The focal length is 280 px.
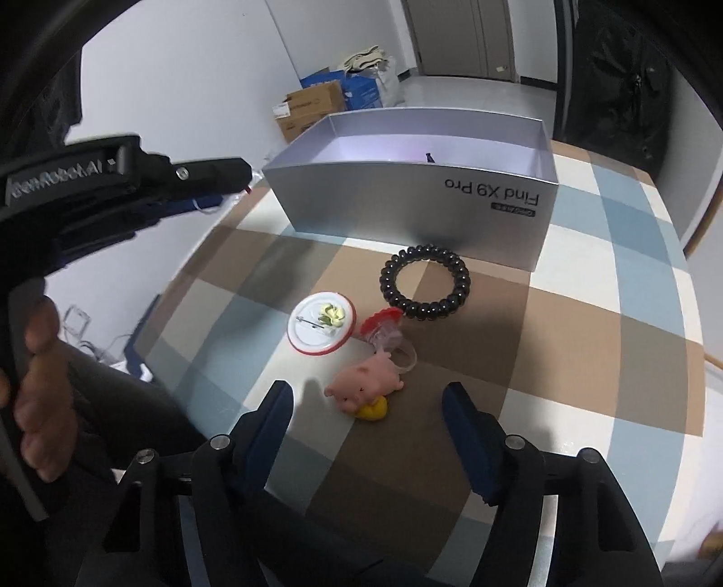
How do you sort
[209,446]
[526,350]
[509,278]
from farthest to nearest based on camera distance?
[509,278] > [526,350] > [209,446]

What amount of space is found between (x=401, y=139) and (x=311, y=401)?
0.209 meters

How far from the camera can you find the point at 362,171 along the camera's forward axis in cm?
13.8

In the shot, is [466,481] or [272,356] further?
[272,356]

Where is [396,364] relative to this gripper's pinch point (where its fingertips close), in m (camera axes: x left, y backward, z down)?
(-0.012, -0.005, -0.012)

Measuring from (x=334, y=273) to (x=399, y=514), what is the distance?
0.477 feet

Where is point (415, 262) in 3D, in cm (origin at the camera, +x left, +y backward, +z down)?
(-2.9, -16.9, -3.1)

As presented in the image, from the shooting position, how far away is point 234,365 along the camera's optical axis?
0.525ft

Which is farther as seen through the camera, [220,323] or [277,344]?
[220,323]

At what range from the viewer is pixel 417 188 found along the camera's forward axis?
5.26 inches

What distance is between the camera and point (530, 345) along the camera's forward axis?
0.124 metres

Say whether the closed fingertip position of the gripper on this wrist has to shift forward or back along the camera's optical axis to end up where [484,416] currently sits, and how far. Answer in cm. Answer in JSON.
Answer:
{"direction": "back", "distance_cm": 4.4}

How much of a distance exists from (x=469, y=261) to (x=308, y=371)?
0.373 feet

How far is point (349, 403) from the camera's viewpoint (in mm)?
114

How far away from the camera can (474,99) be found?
4.164ft

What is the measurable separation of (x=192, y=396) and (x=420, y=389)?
148 millimetres

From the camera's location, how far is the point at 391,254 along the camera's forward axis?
177mm

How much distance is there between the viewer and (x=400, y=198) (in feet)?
0.477

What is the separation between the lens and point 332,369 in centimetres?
14.4

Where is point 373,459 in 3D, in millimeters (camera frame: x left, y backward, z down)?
(-2, -115, 66)

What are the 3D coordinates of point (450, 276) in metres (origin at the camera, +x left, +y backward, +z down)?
(-0.047, -0.158, -0.022)

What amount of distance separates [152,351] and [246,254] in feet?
0.398

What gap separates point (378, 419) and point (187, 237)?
104.6 centimetres

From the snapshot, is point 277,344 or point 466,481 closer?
point 466,481

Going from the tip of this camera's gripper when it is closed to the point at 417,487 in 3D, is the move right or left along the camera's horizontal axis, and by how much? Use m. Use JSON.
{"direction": "right", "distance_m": 0.020}

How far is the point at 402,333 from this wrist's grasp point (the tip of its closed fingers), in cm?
3.5

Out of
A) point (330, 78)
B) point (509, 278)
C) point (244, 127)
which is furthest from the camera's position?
point (330, 78)
